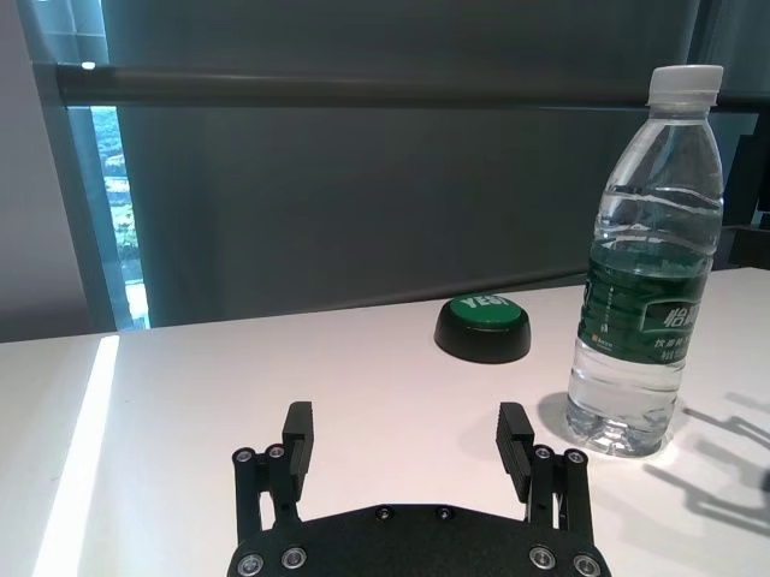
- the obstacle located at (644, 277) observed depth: 25 centimeters.
